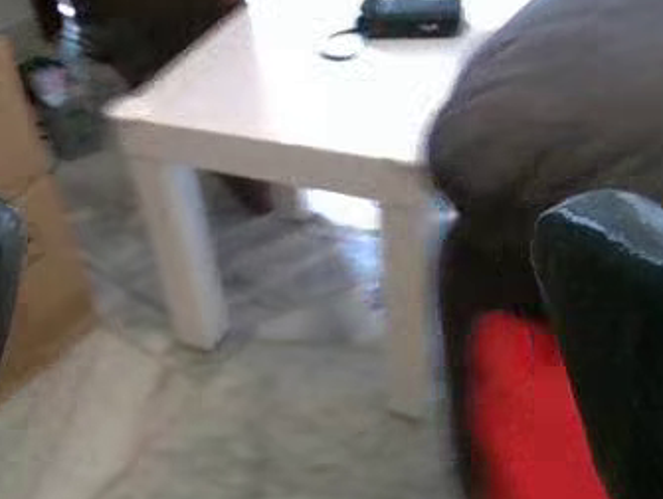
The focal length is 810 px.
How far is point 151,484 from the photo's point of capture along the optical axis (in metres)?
0.884

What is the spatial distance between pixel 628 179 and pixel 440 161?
0.083 m

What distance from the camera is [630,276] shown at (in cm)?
8.4

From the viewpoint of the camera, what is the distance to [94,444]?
92.7 cm

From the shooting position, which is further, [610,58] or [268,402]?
[268,402]

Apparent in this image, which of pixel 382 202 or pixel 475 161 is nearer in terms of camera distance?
pixel 475 161

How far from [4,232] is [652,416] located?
0.236 feet

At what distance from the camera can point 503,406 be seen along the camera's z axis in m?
0.369

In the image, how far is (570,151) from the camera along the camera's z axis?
33.8 centimetres

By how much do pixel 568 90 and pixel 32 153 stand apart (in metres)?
0.732

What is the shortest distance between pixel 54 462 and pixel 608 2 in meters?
0.784

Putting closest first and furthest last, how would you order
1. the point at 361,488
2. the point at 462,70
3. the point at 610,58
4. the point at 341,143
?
the point at 610,58 < the point at 462,70 < the point at 341,143 < the point at 361,488

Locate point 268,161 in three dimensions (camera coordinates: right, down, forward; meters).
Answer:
(-0.064, -0.087, 0.782)

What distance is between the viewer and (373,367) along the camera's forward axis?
99.3cm

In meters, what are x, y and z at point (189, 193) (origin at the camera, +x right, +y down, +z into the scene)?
(-0.163, -0.063, 0.890)

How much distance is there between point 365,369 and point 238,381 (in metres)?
0.155

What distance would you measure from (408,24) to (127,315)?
0.542 metres

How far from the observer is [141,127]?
0.822 m

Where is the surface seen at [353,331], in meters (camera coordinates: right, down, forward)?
(0.024, 0.104, 1.041)

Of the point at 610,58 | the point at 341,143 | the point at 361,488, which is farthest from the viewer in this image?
the point at 361,488

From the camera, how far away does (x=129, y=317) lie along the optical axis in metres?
1.086

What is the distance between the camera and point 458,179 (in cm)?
37.1

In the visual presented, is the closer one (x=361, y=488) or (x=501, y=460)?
(x=501, y=460)
